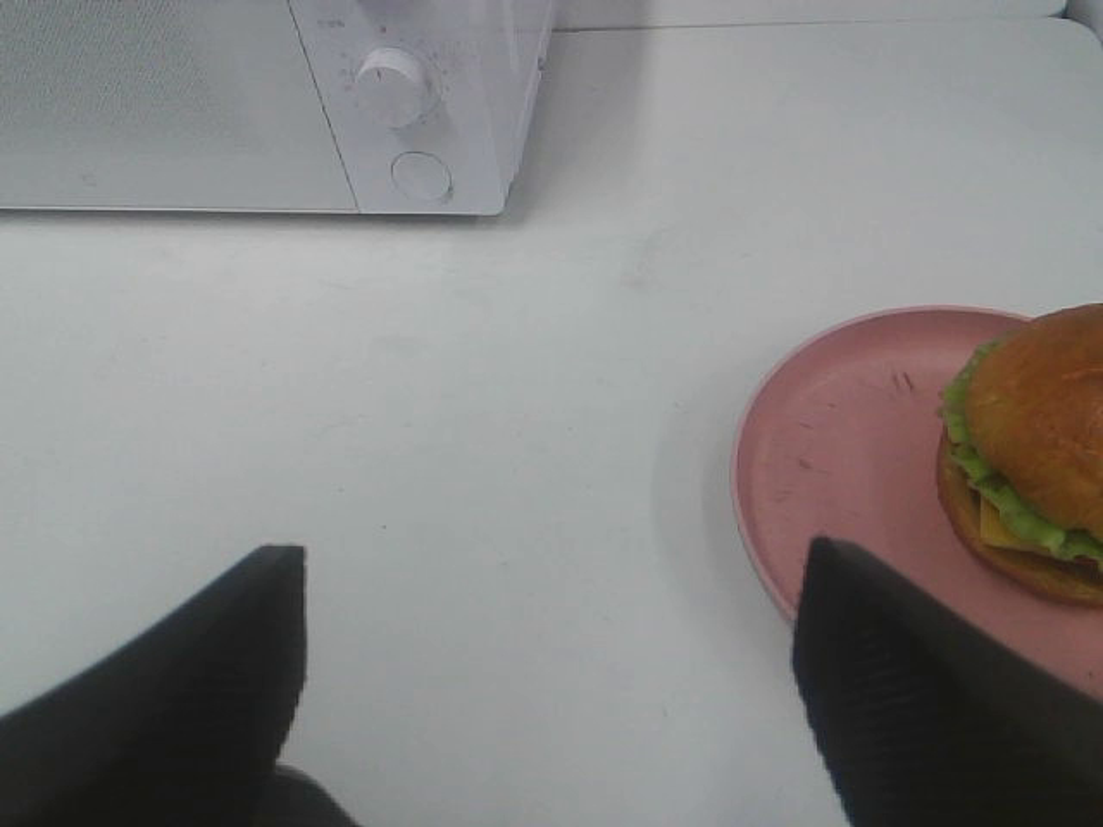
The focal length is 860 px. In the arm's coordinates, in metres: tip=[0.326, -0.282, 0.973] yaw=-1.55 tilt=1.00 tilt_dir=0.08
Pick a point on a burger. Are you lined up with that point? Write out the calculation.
Burger: pixel (1034, 455)
Spot straight below the gripper: below the image
Error right in the image ≈ 0.159 m
Error up in the image ≈ 0.111 m
Image right, in the arm's axes = (cos(yaw), sin(yaw)) = (cos(-1.55), sin(-1.55)) = (0.021, -1.000)
Image up, in the arm's axes = (-sin(yaw), cos(yaw)) = (1.000, 0.021)
Move = error right × image right + error up × image up = 0.159 × (0.021, -1.000) + 0.111 × (1.000, 0.021) = (0.114, -0.157) m
Goal = tip + move = (0.326, -0.282) + (0.114, -0.157) = (0.440, -0.439) m
Length of the move = √(0.114² + (-0.157)²) = 0.194 m
Lined up (within 0.02 m)? 0.194 ≥ 0.02, so no
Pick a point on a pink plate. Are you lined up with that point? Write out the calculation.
Pink plate: pixel (845, 448)
Spot straight below the gripper: below the image
Error right in the image ≈ 0.122 m
Error up in the image ≈ 0.166 m
Image right, in the arm's axes = (cos(yaw), sin(yaw)) = (cos(-1.55), sin(-1.55)) = (0.021, -1.000)
Image up, in the arm's axes = (-sin(yaw), cos(yaw)) = (1.000, 0.021)
Move = error right × image right + error up × image up = 0.122 × (0.021, -1.000) + 0.166 × (1.000, 0.021) = (0.169, -0.119) m
Goal = tip + move = (0.326, -0.282) + (0.169, -0.119) = (0.495, -0.401) m
Length of the move = √(0.169² + (-0.119)²) = 0.207 m
Lined up (within 0.02 m)? 0.207 ≥ 0.02, so no
